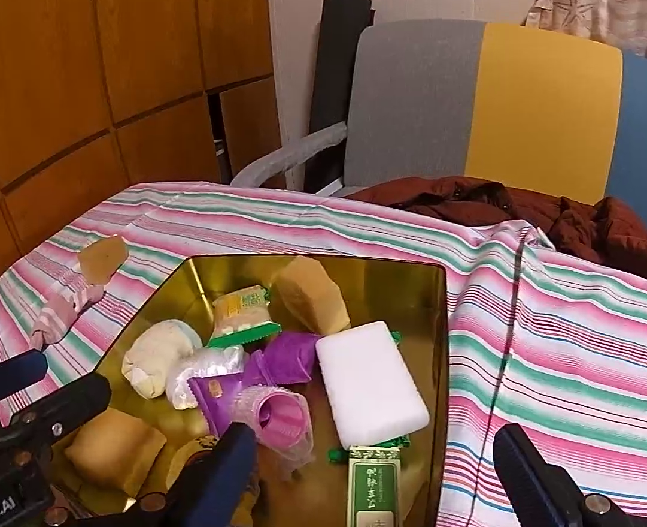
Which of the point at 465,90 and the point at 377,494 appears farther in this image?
the point at 465,90

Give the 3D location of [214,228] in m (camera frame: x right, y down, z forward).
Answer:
(-0.162, -0.055, 0.532)

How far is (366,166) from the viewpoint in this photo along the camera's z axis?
1.06 m

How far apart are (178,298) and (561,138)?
86.9cm

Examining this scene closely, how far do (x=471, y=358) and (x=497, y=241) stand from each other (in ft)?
0.67

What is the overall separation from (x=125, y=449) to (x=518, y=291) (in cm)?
37.4

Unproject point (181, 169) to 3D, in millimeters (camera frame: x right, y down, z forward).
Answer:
(-453, -307, 1092)

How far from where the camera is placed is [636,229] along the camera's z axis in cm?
51.0

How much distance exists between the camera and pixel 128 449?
0.699ft

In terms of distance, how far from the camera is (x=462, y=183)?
65.7 centimetres

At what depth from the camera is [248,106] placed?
4.245 feet

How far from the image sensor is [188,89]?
1.02 meters

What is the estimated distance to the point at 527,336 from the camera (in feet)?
0.95

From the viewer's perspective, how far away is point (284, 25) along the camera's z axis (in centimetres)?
123.4

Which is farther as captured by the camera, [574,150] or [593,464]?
[574,150]

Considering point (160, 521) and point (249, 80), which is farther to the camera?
point (249, 80)

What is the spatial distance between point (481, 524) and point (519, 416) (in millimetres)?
92

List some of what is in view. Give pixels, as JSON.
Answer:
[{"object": "gold tray", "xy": [438, 361]}]
